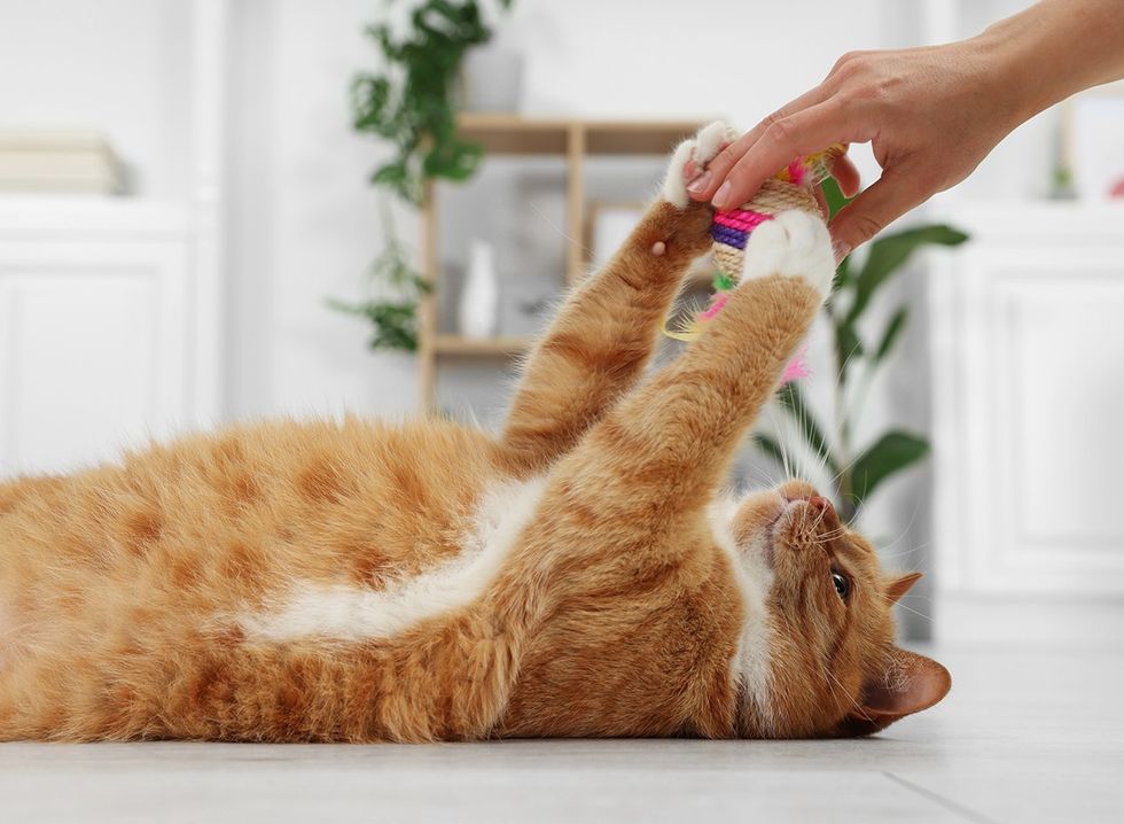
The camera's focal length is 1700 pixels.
please estimate depth for the white vase at (x=479, y=293)
Use m. No need to be exact. -> The distance between the lens and the white vase at (x=479, y=293) is 3.4 m.
please estimate depth for the spot at (x=623, y=647)
Use m. No need to be exact. -> The distance between the lens and the spot at (x=623, y=647) is 1.5 m.
please estimate depth for the spot at (x=259, y=511)
Use m. No need to be exact. -> The distance between the lens and the spot at (x=259, y=511) is 1.5 m.
